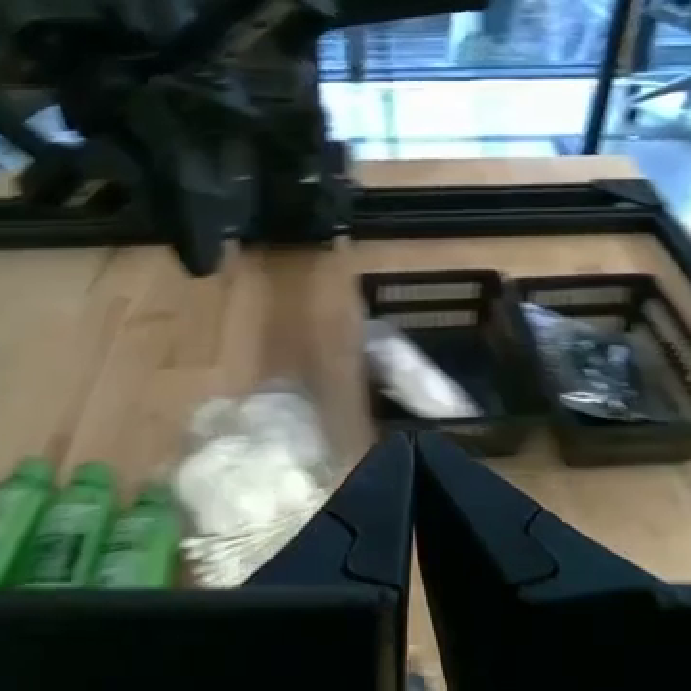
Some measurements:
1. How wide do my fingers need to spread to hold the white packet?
1.4 inches.
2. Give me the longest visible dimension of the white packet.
3.0 inches.
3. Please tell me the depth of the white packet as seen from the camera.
14.9 inches.
